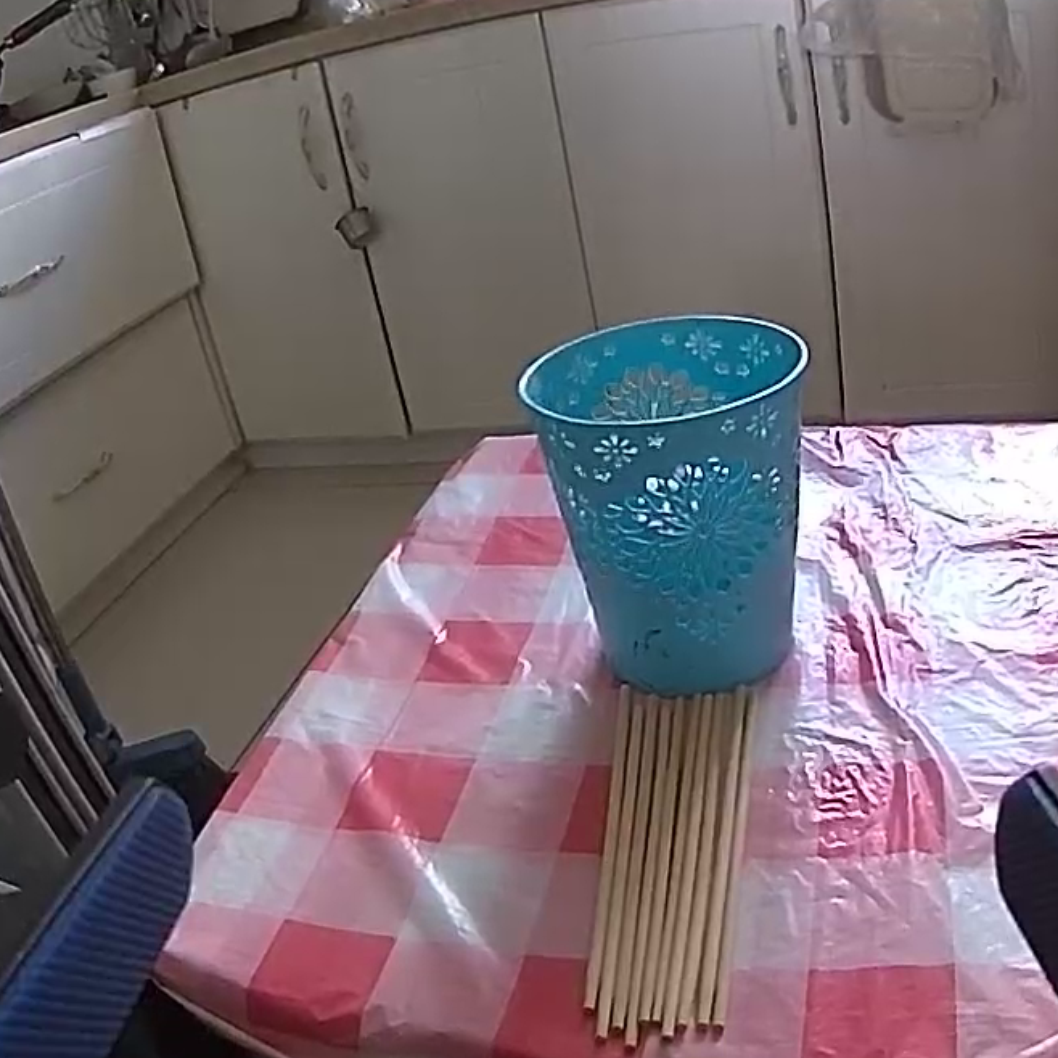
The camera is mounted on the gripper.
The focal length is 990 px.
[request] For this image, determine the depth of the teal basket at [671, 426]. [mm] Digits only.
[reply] 402
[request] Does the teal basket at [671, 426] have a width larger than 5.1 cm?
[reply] yes
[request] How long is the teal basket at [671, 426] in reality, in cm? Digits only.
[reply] 19.3
